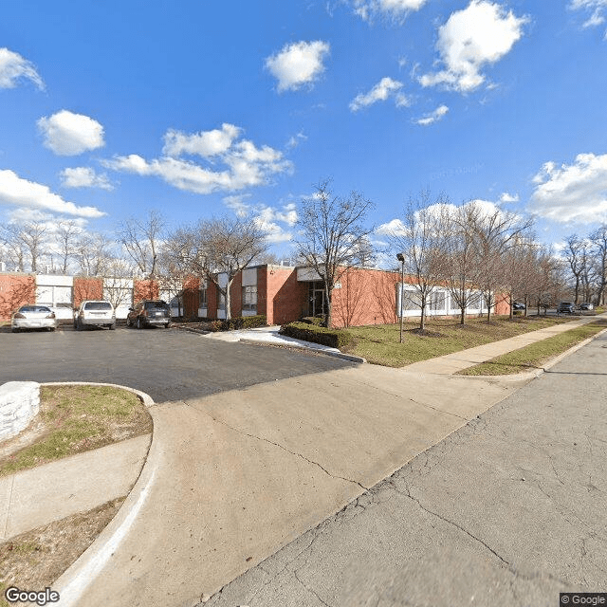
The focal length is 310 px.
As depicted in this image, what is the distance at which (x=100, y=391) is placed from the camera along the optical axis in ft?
19.8

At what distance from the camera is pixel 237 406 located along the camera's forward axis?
5.79m

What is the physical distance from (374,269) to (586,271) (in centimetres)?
7017

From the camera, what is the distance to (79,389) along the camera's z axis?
603 centimetres

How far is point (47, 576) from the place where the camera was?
87.6 inches

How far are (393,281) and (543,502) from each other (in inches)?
824

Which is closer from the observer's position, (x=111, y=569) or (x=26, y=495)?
(x=111, y=569)

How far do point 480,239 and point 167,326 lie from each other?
2733 centimetres

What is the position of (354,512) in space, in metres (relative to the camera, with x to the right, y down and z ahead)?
(0.48, 2.00, 3.01)

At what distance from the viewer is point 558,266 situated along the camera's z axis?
41.3 m

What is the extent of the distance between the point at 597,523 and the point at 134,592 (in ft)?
12.7

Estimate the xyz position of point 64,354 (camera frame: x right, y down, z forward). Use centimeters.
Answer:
(-788, 168, 1040)

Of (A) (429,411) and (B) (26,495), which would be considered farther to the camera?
(A) (429,411)

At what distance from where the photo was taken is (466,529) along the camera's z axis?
108 inches

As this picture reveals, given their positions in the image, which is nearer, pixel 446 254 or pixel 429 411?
pixel 429 411

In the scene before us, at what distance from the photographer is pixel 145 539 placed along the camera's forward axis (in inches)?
102

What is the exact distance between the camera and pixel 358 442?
4.51 meters

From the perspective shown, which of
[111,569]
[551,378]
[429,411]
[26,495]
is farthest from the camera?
[551,378]

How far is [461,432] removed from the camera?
16.1ft

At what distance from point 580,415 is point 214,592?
6.60m

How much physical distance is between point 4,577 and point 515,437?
5.84m

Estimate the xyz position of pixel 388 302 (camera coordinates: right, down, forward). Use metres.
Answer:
(6.17, -0.10, 22.89)

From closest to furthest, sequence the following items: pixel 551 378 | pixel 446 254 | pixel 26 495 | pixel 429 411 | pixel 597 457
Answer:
1. pixel 26 495
2. pixel 597 457
3. pixel 429 411
4. pixel 551 378
5. pixel 446 254
